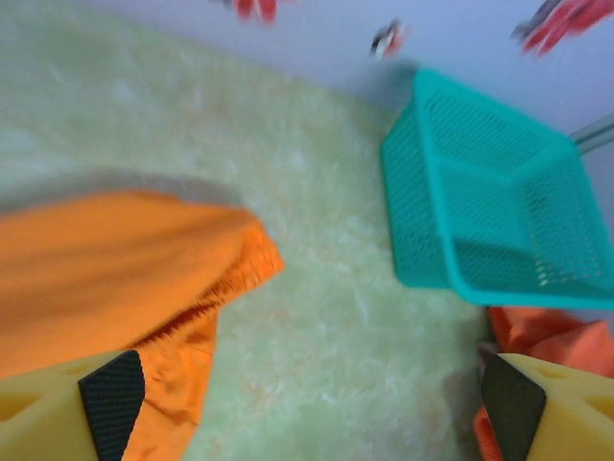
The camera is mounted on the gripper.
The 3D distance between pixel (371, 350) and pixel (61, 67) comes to 390 mm.
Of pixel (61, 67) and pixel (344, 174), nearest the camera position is pixel (61, 67).
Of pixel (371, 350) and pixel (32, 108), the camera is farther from pixel (371, 350).
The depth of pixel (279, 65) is 444 mm.
